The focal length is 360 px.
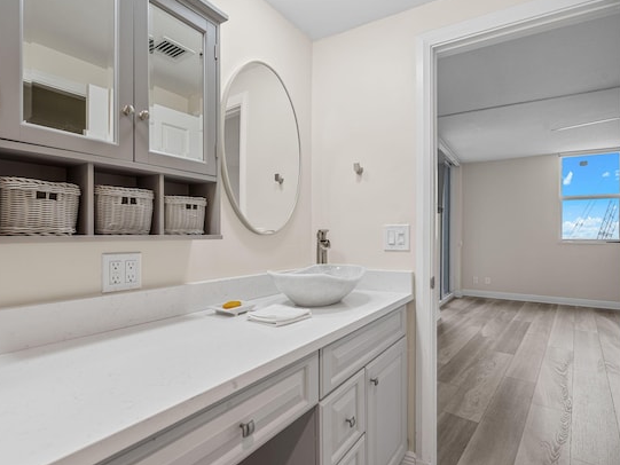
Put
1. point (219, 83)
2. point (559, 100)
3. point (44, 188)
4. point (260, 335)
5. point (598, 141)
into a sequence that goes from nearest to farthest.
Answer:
point (44, 188) < point (260, 335) < point (219, 83) < point (559, 100) < point (598, 141)

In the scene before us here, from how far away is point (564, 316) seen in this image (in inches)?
186

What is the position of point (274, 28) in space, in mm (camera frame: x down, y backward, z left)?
(-1017, -1787, 176)

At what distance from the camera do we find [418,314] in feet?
5.54

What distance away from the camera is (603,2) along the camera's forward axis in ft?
4.49

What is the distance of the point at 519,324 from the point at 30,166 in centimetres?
489

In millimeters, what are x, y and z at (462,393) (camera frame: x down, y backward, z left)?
(1132, -2486, -1072)

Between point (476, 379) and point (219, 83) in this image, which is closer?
point (219, 83)

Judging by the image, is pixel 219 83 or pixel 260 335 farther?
pixel 219 83

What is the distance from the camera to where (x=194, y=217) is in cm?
121

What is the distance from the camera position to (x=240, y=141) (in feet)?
5.22

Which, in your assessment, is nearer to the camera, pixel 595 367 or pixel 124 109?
pixel 124 109

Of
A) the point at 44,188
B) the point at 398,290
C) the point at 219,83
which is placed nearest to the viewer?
the point at 44,188

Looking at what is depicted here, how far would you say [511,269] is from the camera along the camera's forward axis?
589 cm

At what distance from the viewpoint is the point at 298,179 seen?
6.32 feet

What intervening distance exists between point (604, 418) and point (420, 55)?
7.78 feet

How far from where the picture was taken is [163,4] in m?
1.09

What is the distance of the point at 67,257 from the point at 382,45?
5.52 ft

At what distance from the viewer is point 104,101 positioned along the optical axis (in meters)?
0.95

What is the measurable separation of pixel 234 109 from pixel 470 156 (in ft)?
16.8

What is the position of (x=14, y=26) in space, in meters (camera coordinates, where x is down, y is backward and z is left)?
(-0.44, -0.77, 0.63)

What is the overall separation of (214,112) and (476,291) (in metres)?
6.08

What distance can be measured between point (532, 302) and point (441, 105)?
3890 millimetres
